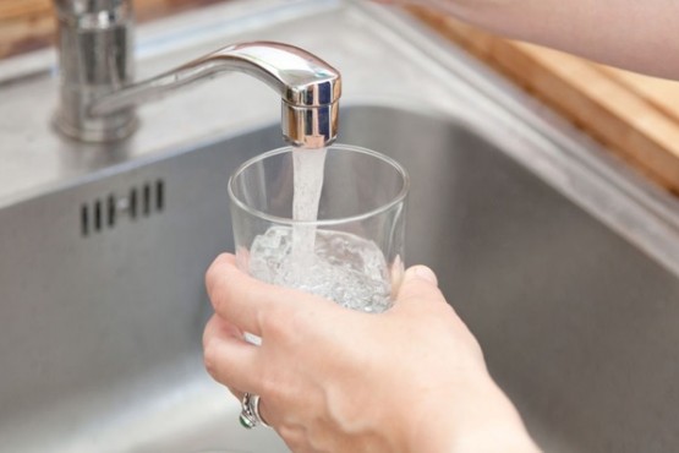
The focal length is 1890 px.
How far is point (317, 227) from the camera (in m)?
0.882
